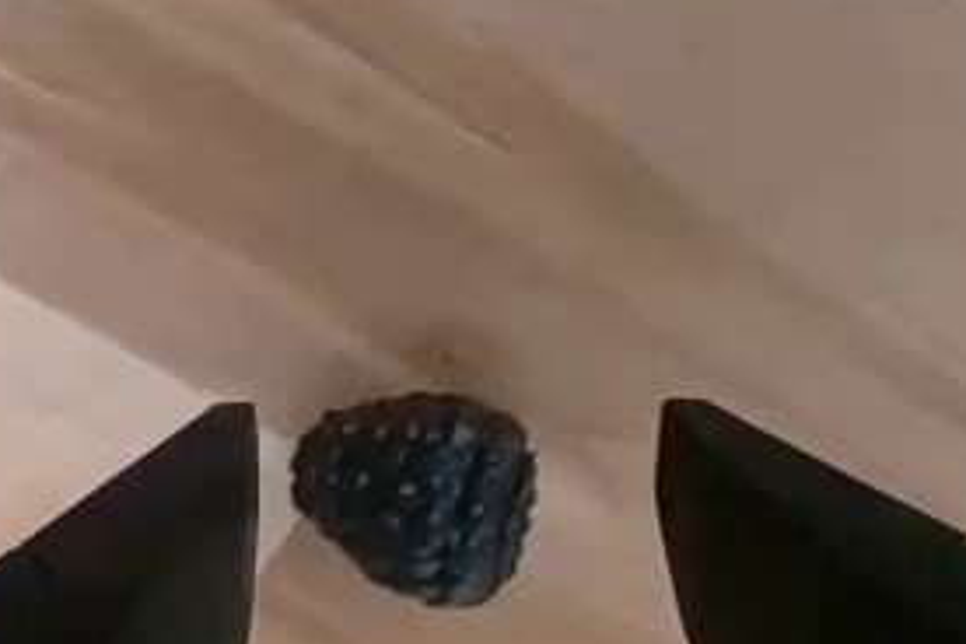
### To grasp the dark berry at (x=414, y=491), what opening width is needed?
A) 4.5 cm
B) 2.8 cm
B

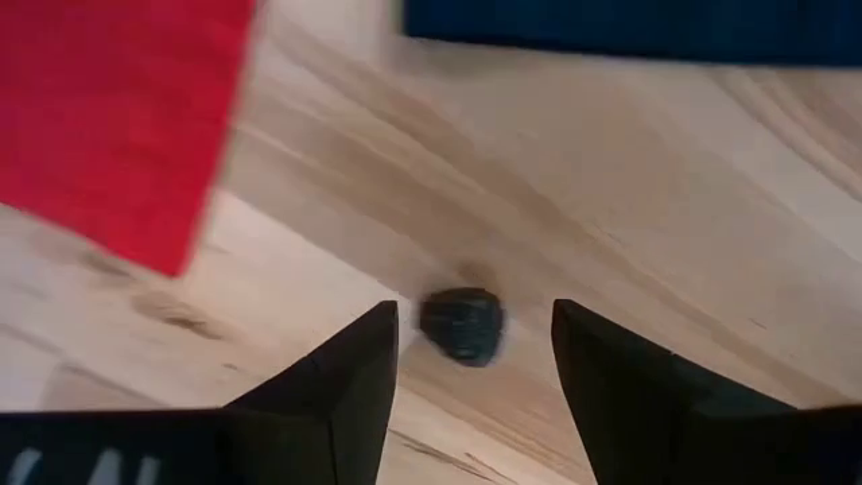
### To grasp the small dark berry at (x=462, y=324), what opening width is needed? (Unit: cm)
2.6 cm

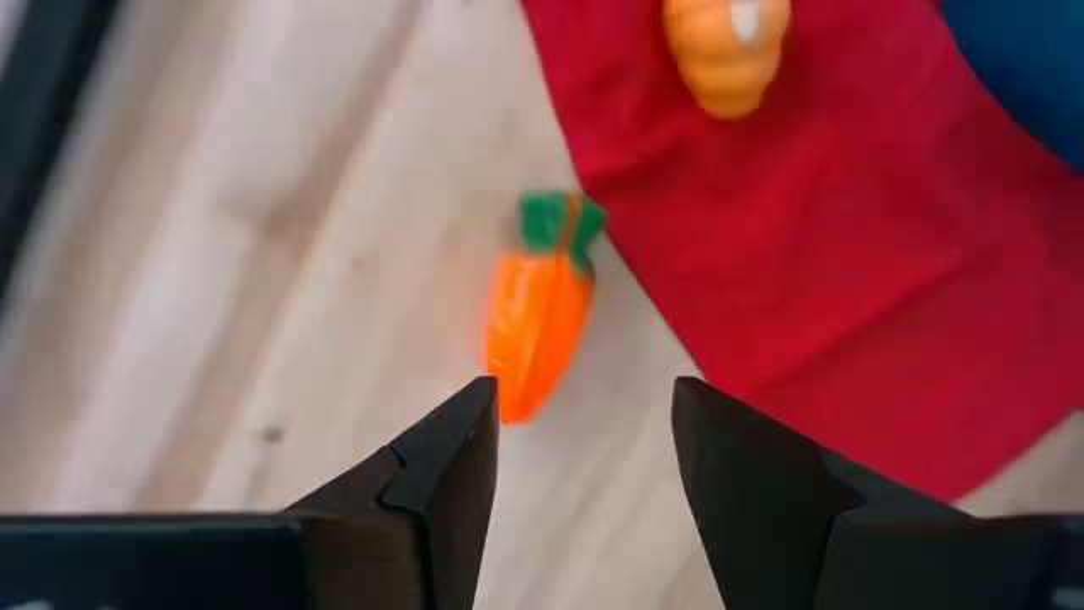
### To grasp the orange carrot at (x=539, y=322), what opening width is needed?
A) 7.7 cm
B) 3.8 cm
C) 15.6 cm
B

